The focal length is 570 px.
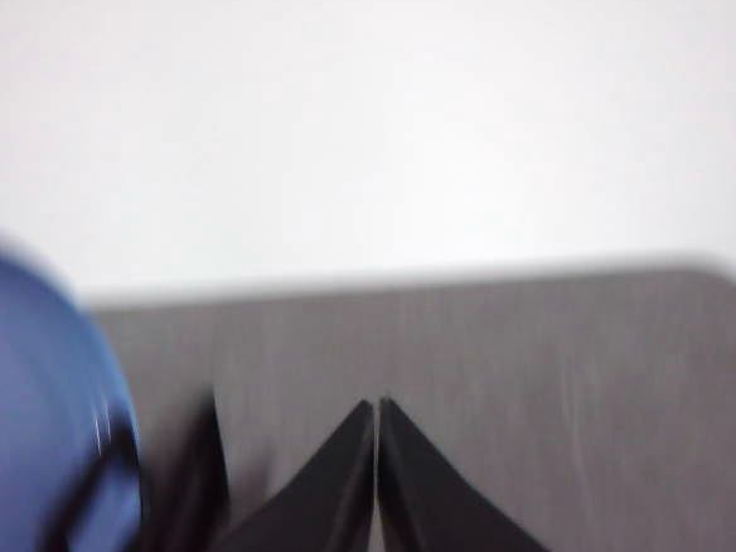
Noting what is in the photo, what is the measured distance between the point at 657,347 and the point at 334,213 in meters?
0.403

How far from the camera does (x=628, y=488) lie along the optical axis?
1.203 ft

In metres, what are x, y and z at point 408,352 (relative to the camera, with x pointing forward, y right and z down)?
(0.564, 0.041, 0.076)

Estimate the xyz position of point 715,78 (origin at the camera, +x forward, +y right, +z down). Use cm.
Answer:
(68.0, 41.5, -23.6)

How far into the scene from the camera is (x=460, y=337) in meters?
0.591

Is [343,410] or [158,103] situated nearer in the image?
[343,410]

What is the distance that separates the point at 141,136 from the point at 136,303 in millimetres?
215

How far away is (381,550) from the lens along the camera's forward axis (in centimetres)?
33.5

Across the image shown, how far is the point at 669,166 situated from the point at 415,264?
0.343 m

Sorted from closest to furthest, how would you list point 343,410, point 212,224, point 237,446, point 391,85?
point 237,446, point 343,410, point 391,85, point 212,224

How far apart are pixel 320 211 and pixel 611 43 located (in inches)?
15.66

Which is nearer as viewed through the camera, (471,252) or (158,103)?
(158,103)

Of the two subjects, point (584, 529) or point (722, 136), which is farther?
point (722, 136)

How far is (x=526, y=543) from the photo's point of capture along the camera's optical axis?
0.232 ft

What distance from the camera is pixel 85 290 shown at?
772 millimetres

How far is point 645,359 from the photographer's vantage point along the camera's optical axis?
520mm

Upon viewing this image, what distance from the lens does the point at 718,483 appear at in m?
0.364

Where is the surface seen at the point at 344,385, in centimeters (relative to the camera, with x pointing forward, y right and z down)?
(51.4, -2.1, 9.9)

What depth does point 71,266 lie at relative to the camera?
2.497 ft

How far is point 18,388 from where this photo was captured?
0.338m

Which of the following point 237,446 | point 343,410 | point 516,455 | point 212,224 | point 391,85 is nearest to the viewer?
point 516,455

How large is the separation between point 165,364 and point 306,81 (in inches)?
14.12

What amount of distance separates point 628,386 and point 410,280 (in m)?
0.339
